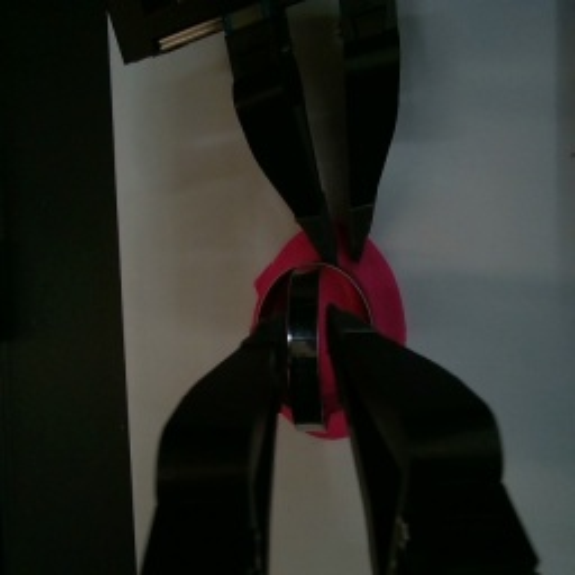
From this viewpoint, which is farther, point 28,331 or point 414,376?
point 28,331

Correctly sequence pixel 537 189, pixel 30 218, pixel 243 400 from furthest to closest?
pixel 30 218 > pixel 537 189 > pixel 243 400

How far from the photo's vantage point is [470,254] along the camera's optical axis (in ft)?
0.583

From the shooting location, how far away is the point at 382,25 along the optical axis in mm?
128

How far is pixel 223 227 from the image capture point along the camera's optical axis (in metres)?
0.198

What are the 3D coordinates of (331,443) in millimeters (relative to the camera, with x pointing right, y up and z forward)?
(25, -64, 192)

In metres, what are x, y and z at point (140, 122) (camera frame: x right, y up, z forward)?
(-0.085, 0.073, 0.205)

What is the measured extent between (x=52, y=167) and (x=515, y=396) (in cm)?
28.2

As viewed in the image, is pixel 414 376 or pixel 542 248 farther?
pixel 542 248

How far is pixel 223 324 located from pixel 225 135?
8.0 cm

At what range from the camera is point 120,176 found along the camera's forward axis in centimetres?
20.8

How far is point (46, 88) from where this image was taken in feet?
0.711

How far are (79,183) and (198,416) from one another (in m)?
0.187

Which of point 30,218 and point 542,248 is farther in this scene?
point 30,218

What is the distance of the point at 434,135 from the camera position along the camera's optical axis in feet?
0.588

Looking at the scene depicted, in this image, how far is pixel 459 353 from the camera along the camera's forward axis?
0.180 metres

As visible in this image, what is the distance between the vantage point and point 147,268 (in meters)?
0.207

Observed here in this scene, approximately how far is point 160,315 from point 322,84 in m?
0.134

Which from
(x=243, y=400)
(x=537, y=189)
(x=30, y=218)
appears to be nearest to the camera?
(x=243, y=400)

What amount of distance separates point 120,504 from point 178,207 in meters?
0.141

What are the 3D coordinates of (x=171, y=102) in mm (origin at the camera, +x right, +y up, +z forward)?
(-65, 80, 201)

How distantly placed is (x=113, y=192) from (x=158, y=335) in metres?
0.070

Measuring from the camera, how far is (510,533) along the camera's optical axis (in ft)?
0.210
